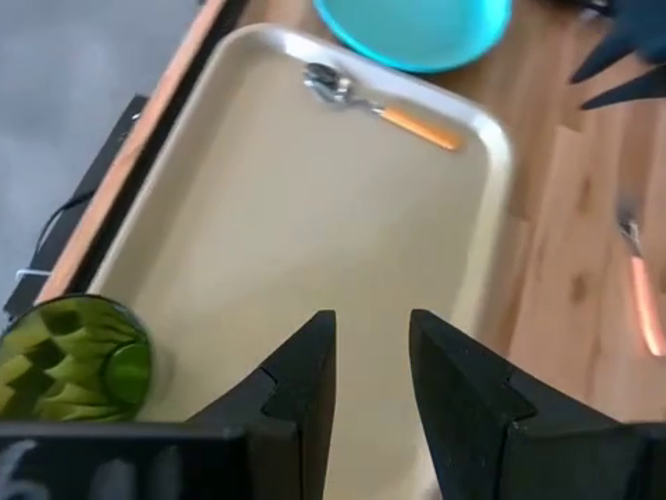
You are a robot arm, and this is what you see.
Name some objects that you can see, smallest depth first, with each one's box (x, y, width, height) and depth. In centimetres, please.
beige tray: [90, 25, 422, 475], 46.7 cm
spoon with orange handle: [304, 62, 158, 89], 49.7 cm

